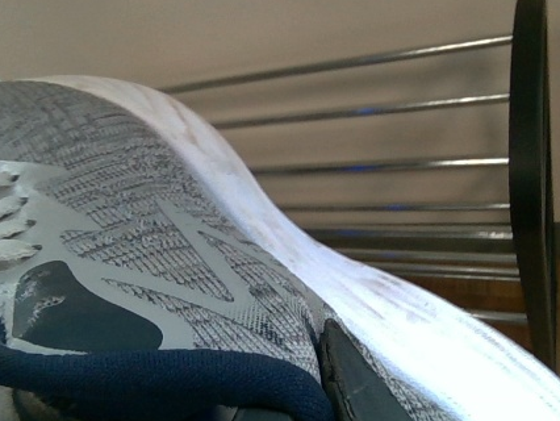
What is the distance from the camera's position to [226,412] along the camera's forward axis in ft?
0.254

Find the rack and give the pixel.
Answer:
(531, 161)

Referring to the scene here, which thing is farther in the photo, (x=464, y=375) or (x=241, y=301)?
(x=464, y=375)

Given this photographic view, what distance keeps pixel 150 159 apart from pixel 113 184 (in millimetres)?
17

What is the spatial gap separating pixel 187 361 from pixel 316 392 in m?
0.019

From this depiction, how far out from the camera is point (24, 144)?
153 mm

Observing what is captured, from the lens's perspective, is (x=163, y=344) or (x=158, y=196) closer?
(x=163, y=344)

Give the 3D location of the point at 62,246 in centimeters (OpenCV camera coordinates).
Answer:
(-4.6, 0.8, 11.0)

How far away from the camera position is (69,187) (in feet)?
0.435

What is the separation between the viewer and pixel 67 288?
97 millimetres

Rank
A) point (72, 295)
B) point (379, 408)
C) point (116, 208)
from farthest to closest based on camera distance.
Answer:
point (116, 208) → point (72, 295) → point (379, 408)

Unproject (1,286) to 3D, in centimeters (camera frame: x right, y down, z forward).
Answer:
(-5.5, 1.5, 10.1)

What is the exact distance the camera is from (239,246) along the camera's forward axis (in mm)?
113

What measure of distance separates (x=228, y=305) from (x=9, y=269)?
49 millimetres

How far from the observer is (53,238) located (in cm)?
11.3

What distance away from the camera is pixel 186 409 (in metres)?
0.076

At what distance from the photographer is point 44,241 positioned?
112 millimetres
